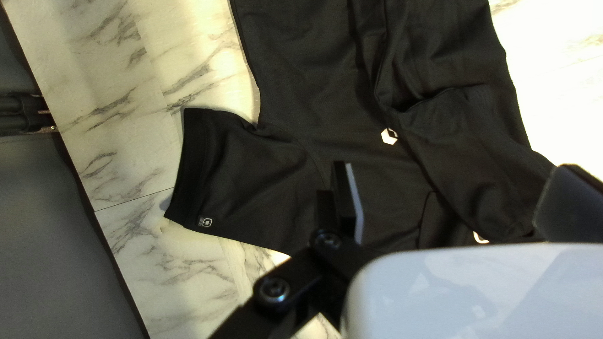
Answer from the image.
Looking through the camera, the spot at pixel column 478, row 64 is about 15 inches away.
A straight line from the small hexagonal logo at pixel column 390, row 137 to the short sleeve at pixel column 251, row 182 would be 7 inches long.
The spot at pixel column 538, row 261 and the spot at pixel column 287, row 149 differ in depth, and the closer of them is the spot at pixel column 538, row 261.
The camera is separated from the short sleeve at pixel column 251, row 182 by 17 inches.
